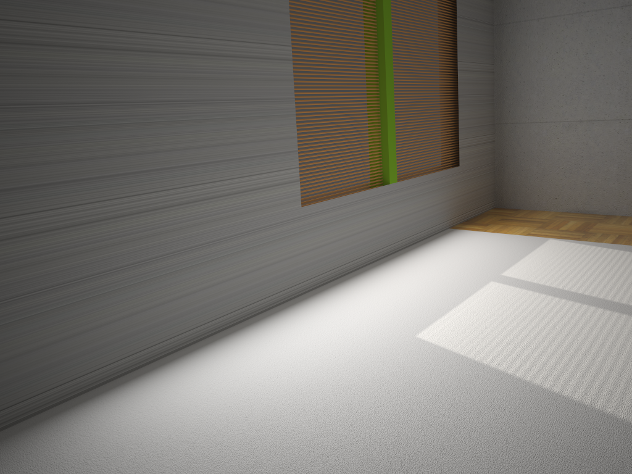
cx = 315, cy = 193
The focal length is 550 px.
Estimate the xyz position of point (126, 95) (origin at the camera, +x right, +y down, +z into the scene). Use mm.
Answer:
(-1003, -520, 2894)

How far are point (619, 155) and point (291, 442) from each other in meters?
5.44

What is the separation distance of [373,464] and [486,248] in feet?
11.1

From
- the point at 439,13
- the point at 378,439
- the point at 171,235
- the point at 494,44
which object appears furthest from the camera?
the point at 494,44

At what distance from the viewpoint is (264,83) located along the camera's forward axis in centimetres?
370

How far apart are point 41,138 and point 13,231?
1.46 feet

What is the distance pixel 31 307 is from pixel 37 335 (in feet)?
0.48

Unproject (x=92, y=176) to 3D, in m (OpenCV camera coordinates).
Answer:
(-1.13, -0.09, 2.77)

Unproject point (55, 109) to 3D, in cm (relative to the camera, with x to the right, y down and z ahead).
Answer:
(-124, -40, 260)

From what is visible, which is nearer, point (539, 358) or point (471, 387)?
point (471, 387)

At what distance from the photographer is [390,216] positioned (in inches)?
200

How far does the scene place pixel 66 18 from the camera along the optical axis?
262 centimetres

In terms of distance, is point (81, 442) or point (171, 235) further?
point (171, 235)

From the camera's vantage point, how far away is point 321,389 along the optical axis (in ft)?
8.84

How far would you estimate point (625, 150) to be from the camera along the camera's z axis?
610 centimetres

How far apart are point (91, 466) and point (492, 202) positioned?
5886 mm

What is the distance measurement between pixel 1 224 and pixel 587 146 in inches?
238

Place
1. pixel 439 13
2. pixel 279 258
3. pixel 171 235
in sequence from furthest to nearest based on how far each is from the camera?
pixel 439 13 > pixel 279 258 > pixel 171 235

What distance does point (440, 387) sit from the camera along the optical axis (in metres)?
2.64

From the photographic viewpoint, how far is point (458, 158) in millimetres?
6346

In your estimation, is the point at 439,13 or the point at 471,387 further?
the point at 439,13

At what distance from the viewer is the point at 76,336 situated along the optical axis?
2738mm

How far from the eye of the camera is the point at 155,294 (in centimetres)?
309
